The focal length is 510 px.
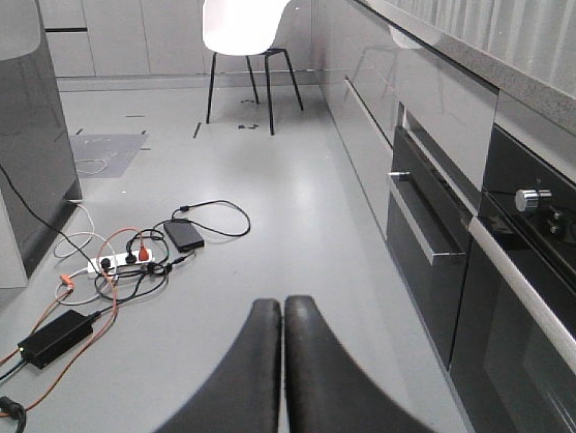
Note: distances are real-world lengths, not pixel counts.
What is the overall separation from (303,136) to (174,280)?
142.2 centimetres

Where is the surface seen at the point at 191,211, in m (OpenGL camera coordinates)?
(-0.402, 0.019, -2.123)

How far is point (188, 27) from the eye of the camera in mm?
3578

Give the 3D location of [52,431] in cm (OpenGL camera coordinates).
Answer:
(-54.7, -49.7, -119.9)

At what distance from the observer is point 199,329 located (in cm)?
149.5

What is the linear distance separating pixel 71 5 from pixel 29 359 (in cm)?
290.2

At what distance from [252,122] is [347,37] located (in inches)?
41.69

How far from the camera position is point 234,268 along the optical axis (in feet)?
5.78

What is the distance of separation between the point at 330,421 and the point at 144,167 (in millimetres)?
2576

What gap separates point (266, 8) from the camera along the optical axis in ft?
9.10

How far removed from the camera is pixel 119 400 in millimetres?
1276

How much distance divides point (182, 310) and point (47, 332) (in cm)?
37.5

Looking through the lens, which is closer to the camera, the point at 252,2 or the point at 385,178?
the point at 385,178

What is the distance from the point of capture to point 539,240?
72.4 centimetres

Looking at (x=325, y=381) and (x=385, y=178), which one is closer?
(x=325, y=381)

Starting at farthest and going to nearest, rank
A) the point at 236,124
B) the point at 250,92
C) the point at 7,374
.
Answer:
the point at 250,92, the point at 236,124, the point at 7,374

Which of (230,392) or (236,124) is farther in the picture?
(236,124)

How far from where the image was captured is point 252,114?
127.23 inches

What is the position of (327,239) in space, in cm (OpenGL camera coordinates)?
(14.7, -8.8, -192.3)

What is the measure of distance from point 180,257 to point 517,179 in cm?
129.0

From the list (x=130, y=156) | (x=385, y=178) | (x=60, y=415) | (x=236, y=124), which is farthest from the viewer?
(x=236, y=124)

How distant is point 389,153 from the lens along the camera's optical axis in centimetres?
163.2

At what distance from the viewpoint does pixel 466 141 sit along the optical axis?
959 millimetres
